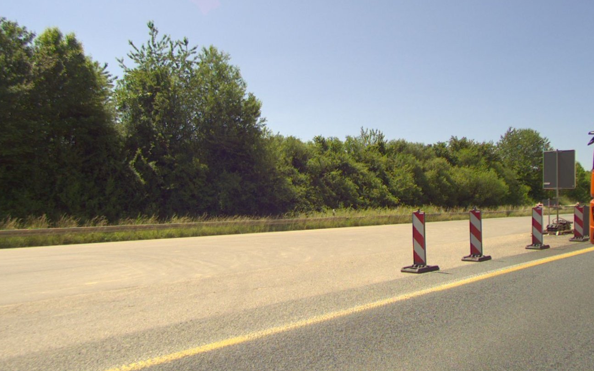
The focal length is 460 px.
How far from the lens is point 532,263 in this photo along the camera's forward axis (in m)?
10.3

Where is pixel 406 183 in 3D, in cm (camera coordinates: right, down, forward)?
(1136, -15, 4848)

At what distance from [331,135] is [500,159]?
128ft

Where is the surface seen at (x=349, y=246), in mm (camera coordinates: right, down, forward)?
(1744, 1985, 15471)

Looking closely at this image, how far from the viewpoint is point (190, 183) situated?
105 ft

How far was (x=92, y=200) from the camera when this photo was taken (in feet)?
90.6

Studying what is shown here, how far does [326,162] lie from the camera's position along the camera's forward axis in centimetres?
4389

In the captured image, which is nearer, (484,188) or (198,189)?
(198,189)

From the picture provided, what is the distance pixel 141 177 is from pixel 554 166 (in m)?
23.7

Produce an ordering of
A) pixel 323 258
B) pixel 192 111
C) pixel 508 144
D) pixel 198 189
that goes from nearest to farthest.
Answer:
pixel 323 258
pixel 198 189
pixel 192 111
pixel 508 144

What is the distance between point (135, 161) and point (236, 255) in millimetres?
19656

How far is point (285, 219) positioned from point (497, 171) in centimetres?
4083

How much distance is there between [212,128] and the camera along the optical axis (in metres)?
35.6

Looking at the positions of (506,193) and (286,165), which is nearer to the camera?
(286,165)

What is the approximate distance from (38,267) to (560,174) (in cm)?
2044

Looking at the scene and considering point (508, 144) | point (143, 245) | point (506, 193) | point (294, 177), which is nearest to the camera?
point (143, 245)

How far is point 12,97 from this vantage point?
25.0 metres

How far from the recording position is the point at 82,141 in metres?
29.4

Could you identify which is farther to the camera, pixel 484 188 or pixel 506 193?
pixel 506 193

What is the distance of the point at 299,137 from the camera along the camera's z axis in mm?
43706

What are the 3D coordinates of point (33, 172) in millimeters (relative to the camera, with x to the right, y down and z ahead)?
(-15326, -743, 25637)

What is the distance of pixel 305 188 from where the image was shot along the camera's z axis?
123 ft

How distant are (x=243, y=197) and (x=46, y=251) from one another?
16629mm
